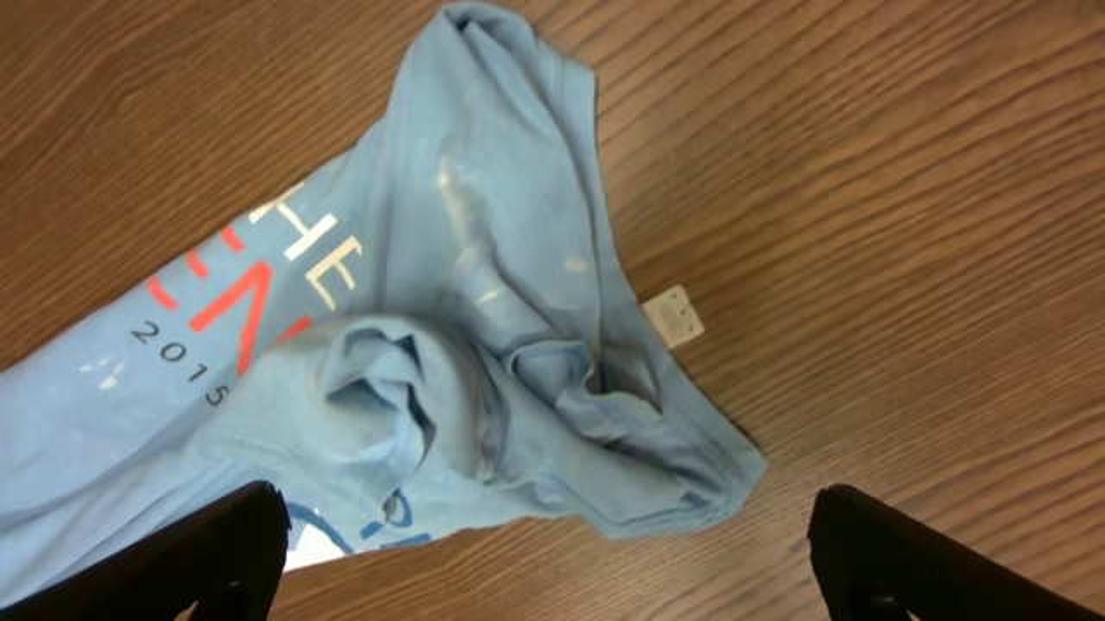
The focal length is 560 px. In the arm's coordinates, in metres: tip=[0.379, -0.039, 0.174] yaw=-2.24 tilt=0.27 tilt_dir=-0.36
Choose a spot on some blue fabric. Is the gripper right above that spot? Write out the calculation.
Blue fabric: pixel (477, 402)
Going straight down, the gripper lands at: (579, 317)
Error right in the picture: about -0.042 m
Error up in the picture: about -0.032 m
Picture right, in the arm's axes = (cos(yaw), sin(yaw)) = (cos(-2.24), sin(-2.24)) = (-0.620, -0.784)
Picture up, in the arm's axes = (-sin(yaw), cos(yaw)) = (0.784, -0.620)
Move = error right * picture right + error up * picture up = -0.042 * (-0.620, -0.784) + (-0.032) * (0.784, -0.620) = (0.001, 0.053) m
New position = tip + move = (0.379, -0.039) + (0.001, 0.053) = (0.380, 0.014) m
Distance to move = sqrt(0.001^2 + 0.053^2) = 0.053 m
Lined up (within 0.02 m)? 0.053 >= 0.02, so no
